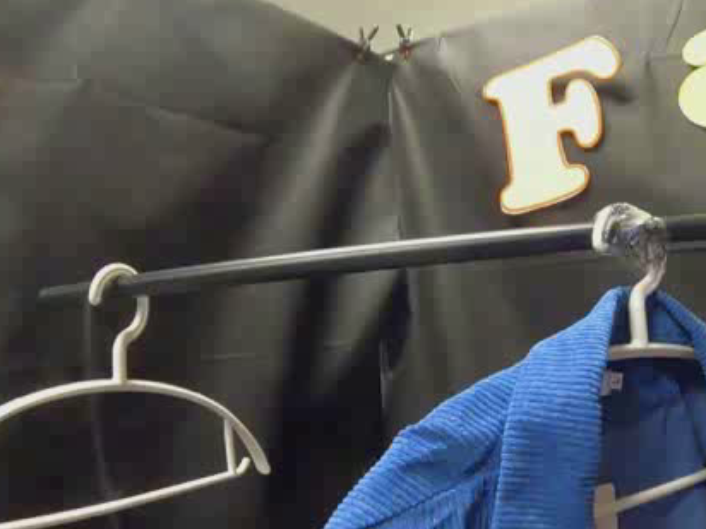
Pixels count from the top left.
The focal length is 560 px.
distance from camera to pixel [616, 235]? Report lengths in mm.
257
How far from the camera would you say pixel [516, 103] is? Report lengths in mm.
845
What is the distance between pixel [516, 103] and pixel [616, 235], measured point to point? Report lengths in mm.
667
depth of pixel [420, 411]
Report lengths in mm.
885
distance from camera to pixel [472, 196]? Report lengths in mm.
879
Determine whether pixel [550, 17] is located at a distance greater than 2000 millimeters from the camera.
no
